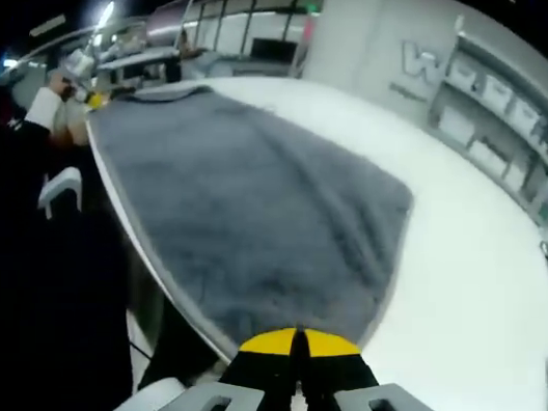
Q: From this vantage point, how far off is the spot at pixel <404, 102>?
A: 2140mm
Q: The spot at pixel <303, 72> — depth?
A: 2652mm
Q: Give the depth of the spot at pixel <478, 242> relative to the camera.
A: 233mm
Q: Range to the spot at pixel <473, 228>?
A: 259mm
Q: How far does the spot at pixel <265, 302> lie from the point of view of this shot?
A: 128mm
